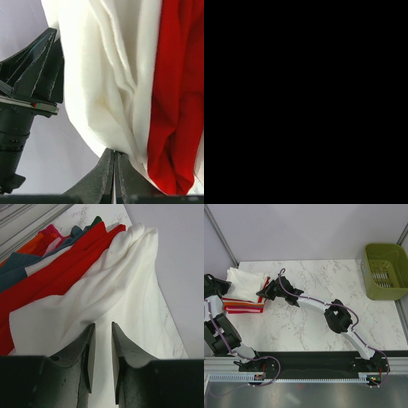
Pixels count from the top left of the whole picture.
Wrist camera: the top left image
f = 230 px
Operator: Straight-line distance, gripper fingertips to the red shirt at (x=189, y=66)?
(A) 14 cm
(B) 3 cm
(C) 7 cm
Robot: C
